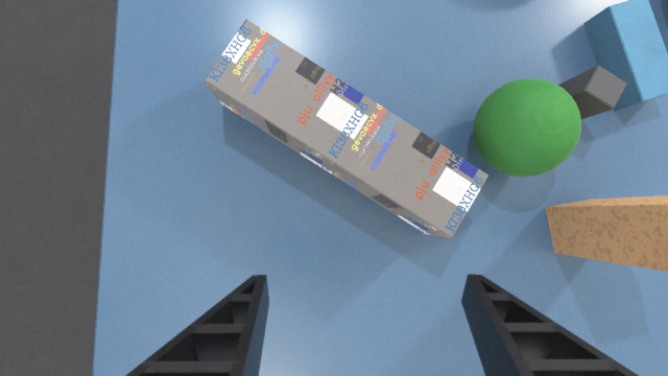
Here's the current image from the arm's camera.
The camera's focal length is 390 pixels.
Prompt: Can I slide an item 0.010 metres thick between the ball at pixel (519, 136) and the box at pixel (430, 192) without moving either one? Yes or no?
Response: Yes

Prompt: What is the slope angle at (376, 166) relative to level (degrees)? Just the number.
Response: 0

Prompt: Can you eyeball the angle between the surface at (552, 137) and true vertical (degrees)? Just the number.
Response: 68

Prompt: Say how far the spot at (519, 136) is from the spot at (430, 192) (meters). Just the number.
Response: 0.066

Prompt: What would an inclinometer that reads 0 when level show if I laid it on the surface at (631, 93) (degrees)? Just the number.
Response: 90

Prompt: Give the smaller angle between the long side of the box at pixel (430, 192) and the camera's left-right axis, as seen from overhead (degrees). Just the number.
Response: 32

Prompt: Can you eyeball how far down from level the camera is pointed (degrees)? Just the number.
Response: 85

